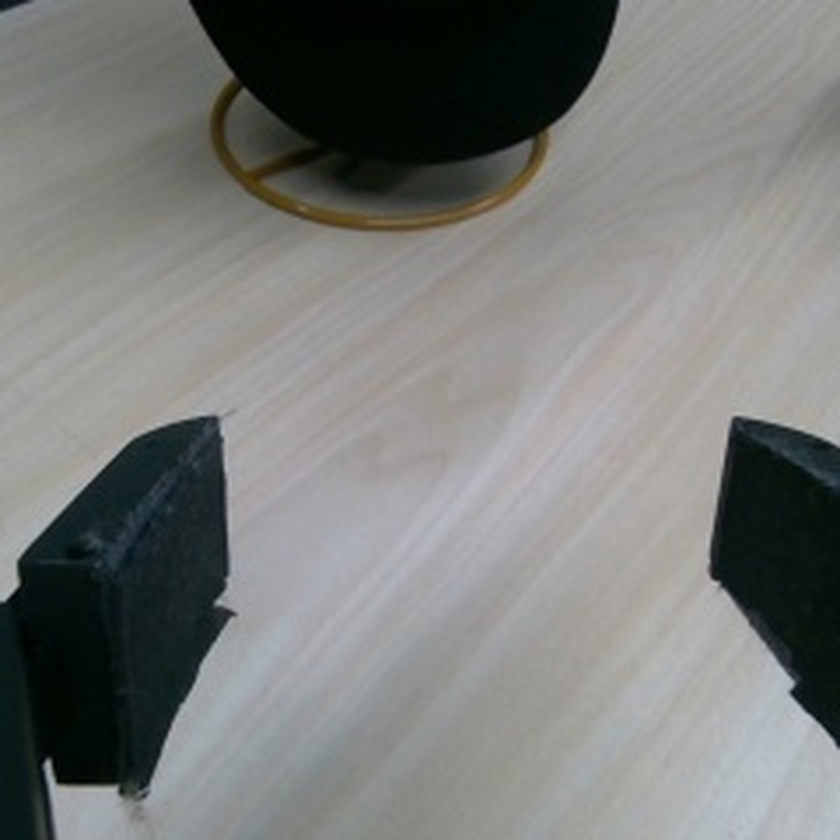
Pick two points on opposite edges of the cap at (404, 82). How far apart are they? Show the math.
Physical size ≈ 13.6 cm
Endpoints: (239, 82), (589, 82)
Size in the image = 589 - 239 = 350 px
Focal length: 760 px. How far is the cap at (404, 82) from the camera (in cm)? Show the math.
Distance = focal length * physical size / size in the image = 760 * 13.6 / 350 = 29.5 cm
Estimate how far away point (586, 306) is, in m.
0.301
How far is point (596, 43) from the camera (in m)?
0.291
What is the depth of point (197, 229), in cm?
31.7
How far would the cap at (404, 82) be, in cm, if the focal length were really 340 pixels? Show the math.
Distance = focal length * physical size / size in the image = 340 * 13.6 / 350 = 13.2 cm
